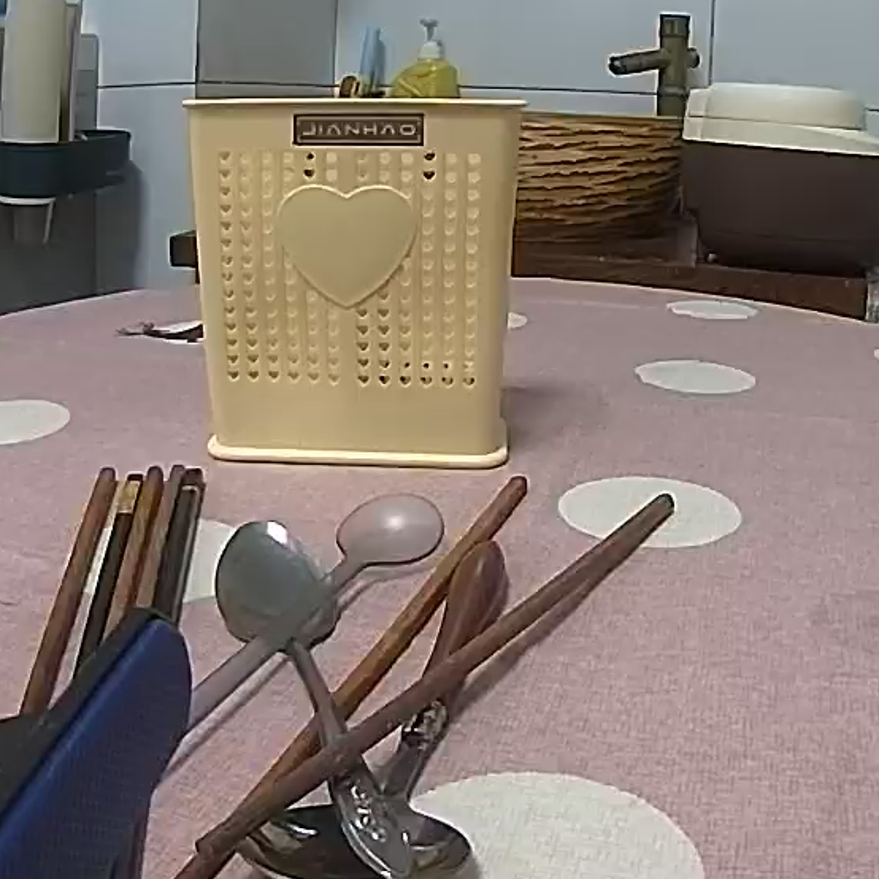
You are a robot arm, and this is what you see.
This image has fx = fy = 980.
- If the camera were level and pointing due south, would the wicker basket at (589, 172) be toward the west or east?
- West.
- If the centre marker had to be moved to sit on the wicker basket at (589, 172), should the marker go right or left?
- Right.
